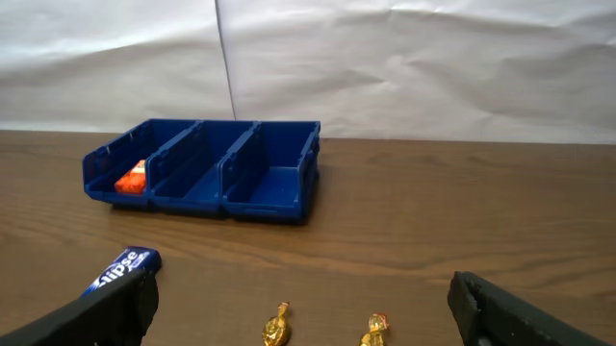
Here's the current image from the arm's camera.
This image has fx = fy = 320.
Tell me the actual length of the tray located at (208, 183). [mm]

311 mm

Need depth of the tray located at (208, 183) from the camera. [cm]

48.1 cm

